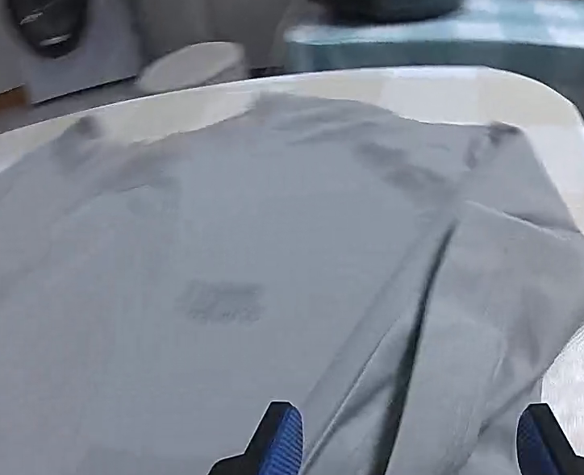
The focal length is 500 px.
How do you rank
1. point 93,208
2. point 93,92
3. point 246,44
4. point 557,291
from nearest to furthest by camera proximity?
point 557,291
point 93,208
point 246,44
point 93,92

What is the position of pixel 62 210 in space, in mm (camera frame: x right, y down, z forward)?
(-181, -25, 356)

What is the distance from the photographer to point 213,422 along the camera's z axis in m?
0.190

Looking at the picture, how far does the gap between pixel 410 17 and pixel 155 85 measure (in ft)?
2.732

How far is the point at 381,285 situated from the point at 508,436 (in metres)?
0.093

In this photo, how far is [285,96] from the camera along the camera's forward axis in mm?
399

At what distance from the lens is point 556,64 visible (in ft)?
2.185

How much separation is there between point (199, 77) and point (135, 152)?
99.6cm

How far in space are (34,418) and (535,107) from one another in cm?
38.7

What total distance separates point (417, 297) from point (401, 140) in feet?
0.485

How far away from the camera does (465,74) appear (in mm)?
388

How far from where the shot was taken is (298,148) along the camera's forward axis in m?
0.338

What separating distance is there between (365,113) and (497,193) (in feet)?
0.422

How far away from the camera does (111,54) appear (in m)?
1.851

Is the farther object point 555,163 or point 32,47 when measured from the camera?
point 32,47

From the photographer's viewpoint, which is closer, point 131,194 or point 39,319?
point 39,319

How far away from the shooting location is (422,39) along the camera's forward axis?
703mm

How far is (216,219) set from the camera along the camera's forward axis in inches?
11.81

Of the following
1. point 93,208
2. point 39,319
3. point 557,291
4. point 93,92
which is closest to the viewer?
point 557,291

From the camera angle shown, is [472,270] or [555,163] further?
[555,163]

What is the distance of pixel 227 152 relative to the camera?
35.3 centimetres

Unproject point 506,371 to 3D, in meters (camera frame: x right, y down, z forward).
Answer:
(0.083, 0.053, 0.176)

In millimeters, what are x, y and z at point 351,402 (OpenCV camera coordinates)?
(22, 63, 180)
